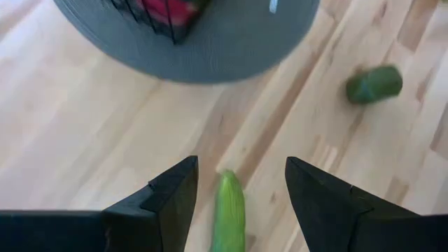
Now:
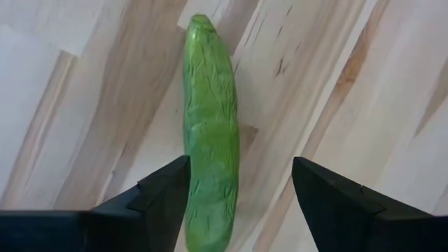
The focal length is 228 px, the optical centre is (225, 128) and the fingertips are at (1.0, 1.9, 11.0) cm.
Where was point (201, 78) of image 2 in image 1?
[226, 210]
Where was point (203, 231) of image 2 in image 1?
out of view
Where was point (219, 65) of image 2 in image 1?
[237, 200]
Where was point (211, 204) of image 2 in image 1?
out of view
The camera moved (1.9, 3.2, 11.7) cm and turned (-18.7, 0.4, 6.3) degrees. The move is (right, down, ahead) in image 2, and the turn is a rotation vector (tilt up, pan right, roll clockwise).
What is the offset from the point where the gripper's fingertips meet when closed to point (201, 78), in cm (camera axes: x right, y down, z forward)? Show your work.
Match in image 1: (226, 210)
Lens distortion: small
Corrected for the turn = (226, 210) rotated by (18.7, -0.4, -6.3) degrees = (229, 132)
Disparity in y = 132 − 78 = 54 px
Pixels from centre = 132 − 128 = 4 px
Depth = (focal length × move down − pixels from centre × move ahead) / disparity = (228 × 3.2 − 4 × 11.7) / 54 = (729.6 − 46.8) / 54 = 682.8 / 54 = 12.6 cm
Right of the camera = (x − centre x) × depth / focal length = (201 − 225) × 12.6 / 228 = -1.3 cm
Down from the camera = (y − centre y) × depth / focal length = (78 − 128) × 12.6 / 228 = -2.8 cm
From the fingertips = (right, down, depth) − fingertips = (-1.3, -2.8, 12.6) − (1.0, 1.9, 11.0) = (-2.3, -4.7, 1.6) cm
If I closed now, would that point be between the fingertips? no
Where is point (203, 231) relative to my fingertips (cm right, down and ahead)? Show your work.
Match in image 1: out of view, so can't triangulate
Depth ≈ 14.9 cm
Right of the camera = (x − centre x) × depth / focal length = (203 − 225) × 14.9 / 228 = -1.4 cm
Down from the camera = (y − centre y) × depth / focal length = (231 − 128) × 14.9 / 228 = 6.7 cm
From the fingertips = (right, down, depth) − fingertips = (-1.4, 6.7, 14.9) − (1.0, 1.9, 11.0) = (-2.4, 4.8, 3.9) cm
If I closed now, would that point be between the fingertips? no
